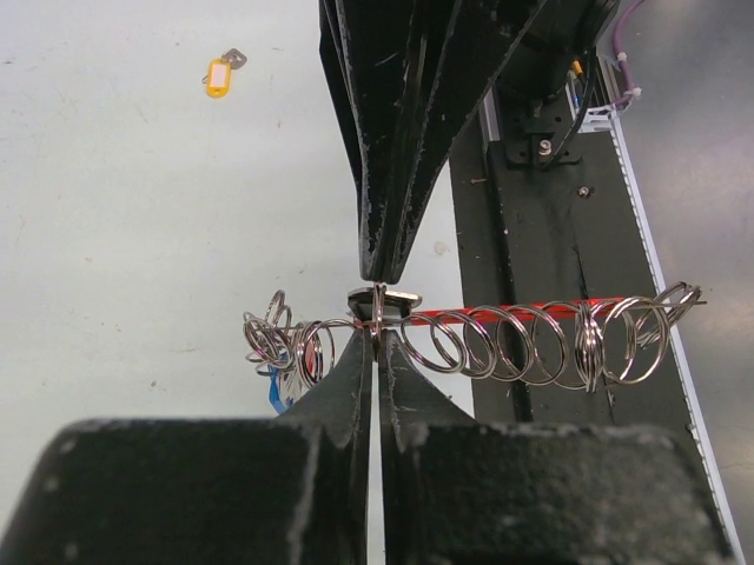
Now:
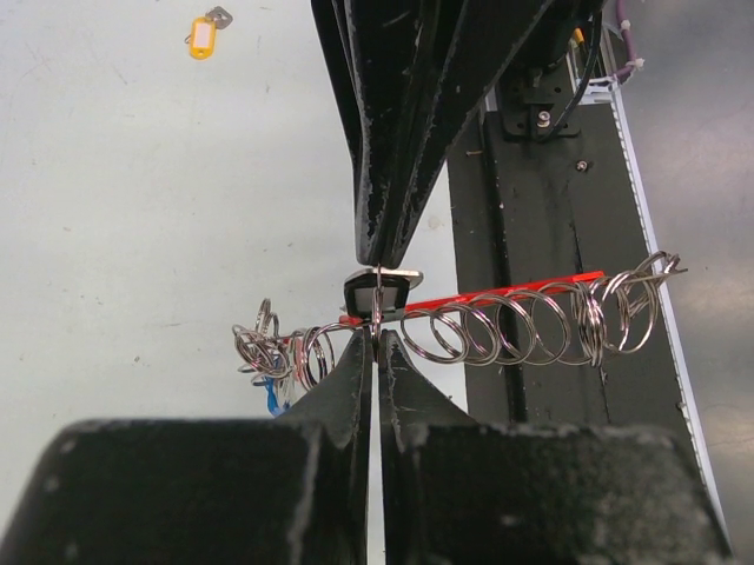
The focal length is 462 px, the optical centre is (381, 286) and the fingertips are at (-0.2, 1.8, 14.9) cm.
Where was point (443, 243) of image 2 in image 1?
[449, 268]
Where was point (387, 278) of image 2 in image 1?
[389, 299]
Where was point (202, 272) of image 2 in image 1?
[216, 299]
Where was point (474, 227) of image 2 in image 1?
[479, 253]
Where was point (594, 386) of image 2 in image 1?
[601, 408]
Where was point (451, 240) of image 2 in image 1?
[457, 265]
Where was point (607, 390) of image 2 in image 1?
[615, 411]
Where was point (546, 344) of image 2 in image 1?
[543, 364]
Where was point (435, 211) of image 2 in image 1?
[440, 236]
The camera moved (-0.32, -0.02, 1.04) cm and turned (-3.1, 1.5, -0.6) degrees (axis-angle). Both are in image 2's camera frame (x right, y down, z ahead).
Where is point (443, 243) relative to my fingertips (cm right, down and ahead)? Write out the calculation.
Match in image 1: (449, 268)
Lens distortion: small
With the camera's turn undone = (449, 268) rotated by (3.1, -1.5, 0.6) degrees = (437, 244)
Parallax in x = 437 - 443 = -6 px, too small to triangulate
Depth by eye ≈ 38.2 cm
Right of the camera = (x - centre x) * depth / focal length = (443 - 381) * 38.2 / 462 = 5.1 cm
Down from the camera = (y - centre y) * depth / focal length = (243 - 286) * 38.2 / 462 = -3.6 cm
From the fingertips = (right, down, depth) - fingertips = (5.1, -3.6, 38.2) - (-0.2, 1.8, 14.9) = (5.3, -5.4, 23.3) cm
Would closing now pinch that exact spot? no
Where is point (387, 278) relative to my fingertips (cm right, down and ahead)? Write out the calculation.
Match in image 1: (389, 299)
Lens distortion: small
With the camera's turn undone = (389, 299) rotated by (3.1, -1.5, 0.6) degrees = (377, 274)
Parallax in x = 377 - 387 = -10 px
Pixels from centre = 377 - 381 = -4 px
Depth = (focal length * move right - pixels from centre * move ahead) / parallax = (462 * (-0.32) - (-4) * 1.04) / (-10) = (-147.84 - (-4.16)) / (-10) = -143.68 / (-10) = 14.4 cm
Right of the camera = (x - centre x) * depth / focal length = (387 - 381) * 14.4 / 462 = 0.2 cm
Down from the camera = (y - centre y) * depth / focal length = (278 - 286) * 14.4 / 462 = -0.2 cm
From the fingertips = (right, down, depth) - fingertips = (0.2, -0.2, 14.4) - (-0.2, 1.8, 14.9) = (0.4, -2.0, -0.5) cm
Would closing now pinch that exact spot? maybe
